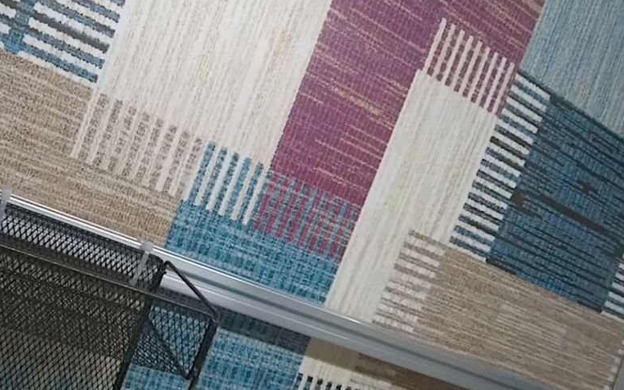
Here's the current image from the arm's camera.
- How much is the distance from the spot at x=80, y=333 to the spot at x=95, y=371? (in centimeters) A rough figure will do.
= 7
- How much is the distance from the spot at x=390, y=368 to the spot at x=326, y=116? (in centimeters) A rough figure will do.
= 32
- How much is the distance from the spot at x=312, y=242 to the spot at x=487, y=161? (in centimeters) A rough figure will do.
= 26
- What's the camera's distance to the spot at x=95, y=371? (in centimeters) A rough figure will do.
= 49
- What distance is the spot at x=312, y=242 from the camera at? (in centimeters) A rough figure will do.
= 63
